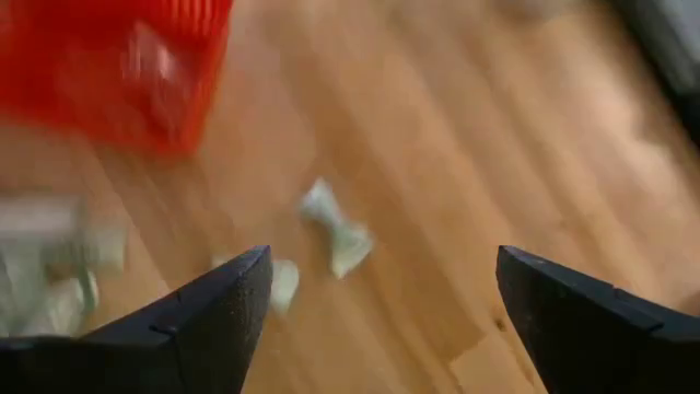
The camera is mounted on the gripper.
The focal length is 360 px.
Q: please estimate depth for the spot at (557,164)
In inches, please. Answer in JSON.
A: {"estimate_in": 10.9}
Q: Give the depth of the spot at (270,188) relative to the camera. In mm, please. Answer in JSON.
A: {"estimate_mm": 241}
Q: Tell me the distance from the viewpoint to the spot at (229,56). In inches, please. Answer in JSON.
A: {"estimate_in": 9.8}
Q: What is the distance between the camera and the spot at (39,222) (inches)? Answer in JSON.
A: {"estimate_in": 8.4}
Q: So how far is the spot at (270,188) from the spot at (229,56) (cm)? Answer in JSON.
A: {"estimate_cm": 9.8}
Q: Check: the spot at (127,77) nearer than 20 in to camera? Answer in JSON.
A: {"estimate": true}
